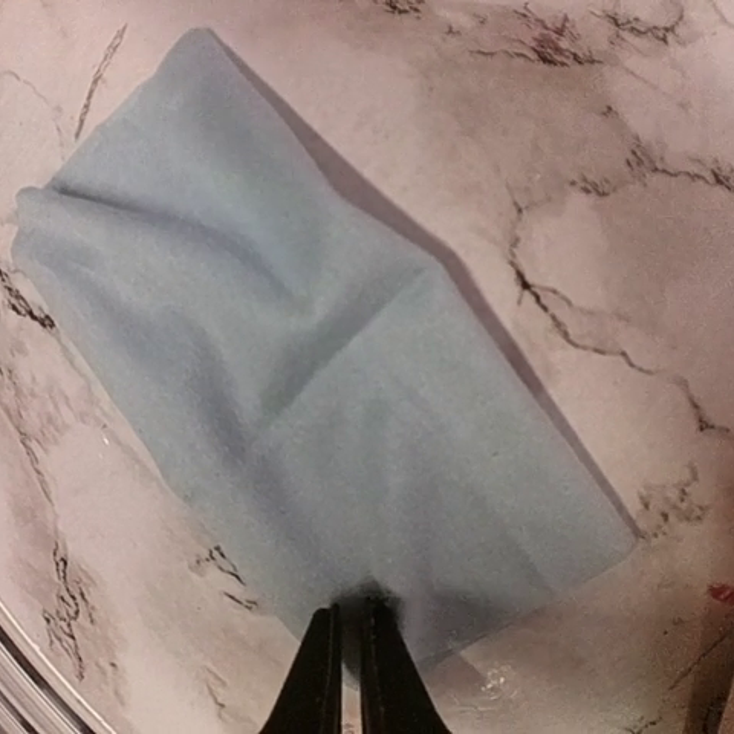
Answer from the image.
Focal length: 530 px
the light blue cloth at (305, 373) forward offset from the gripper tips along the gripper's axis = 2.1cm
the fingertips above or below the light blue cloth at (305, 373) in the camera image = below
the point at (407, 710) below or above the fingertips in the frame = below
